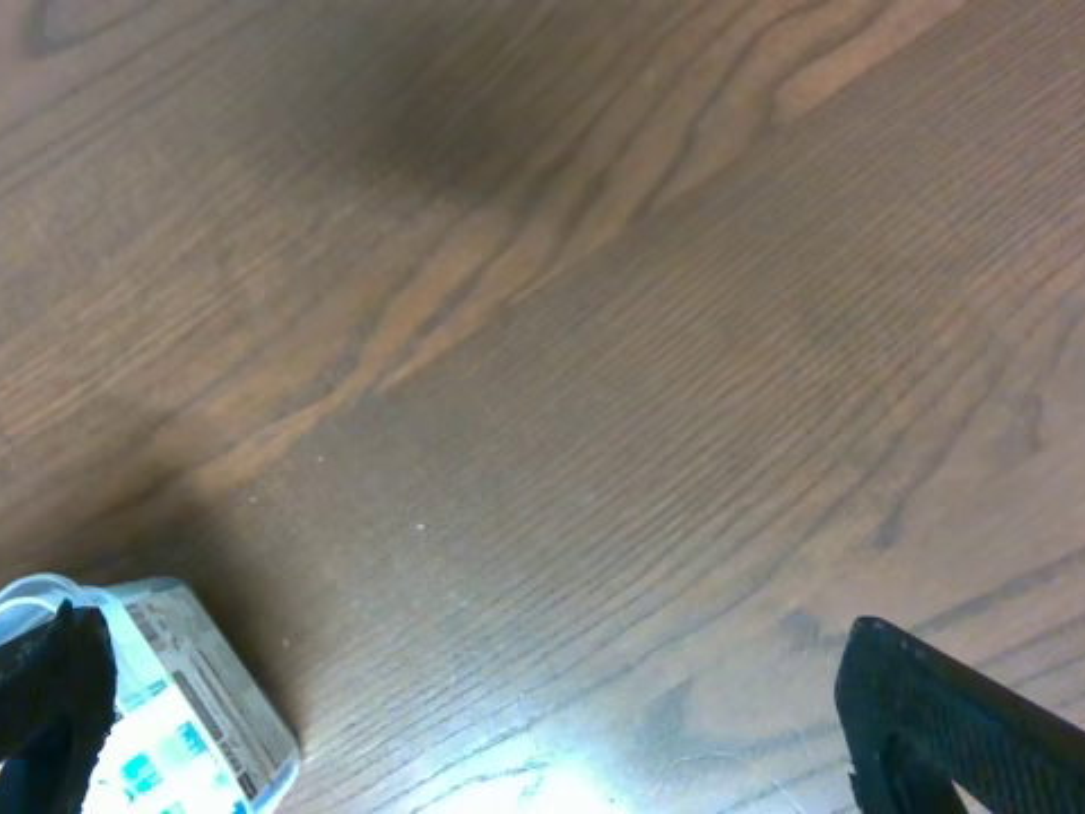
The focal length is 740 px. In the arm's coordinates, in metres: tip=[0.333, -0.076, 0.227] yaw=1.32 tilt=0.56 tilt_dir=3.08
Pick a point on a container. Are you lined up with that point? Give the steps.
Container: at (202, 754)
Where the gripper would land: (536, 545)
Gap right in the picture: about -0.124 m
Gap up in the picture: about -0.076 m
Picture right, in the arm's axes = (cos(yaw), sin(yaw)) = (cos(1.32), sin(1.32)) = (0.248, 0.969)
Picture up, in the arm's axes = (-sin(yaw), cos(yaw)) = (-0.969, 0.248)
Move = gap right * picture right + gap up * picture up = -0.124 * (0.248, 0.969) + (-0.076) * (-0.969, 0.248) = (0.043, -0.139) m
Goal = tip + move = (0.333, -0.076) + (0.043, -0.139) = (0.376, -0.215) m
Length of the move = sqrt(0.043^2 + (-0.139)^2) = 0.145 m
Lined up (within 0.02 m)? 0.145 >= 0.02, so no
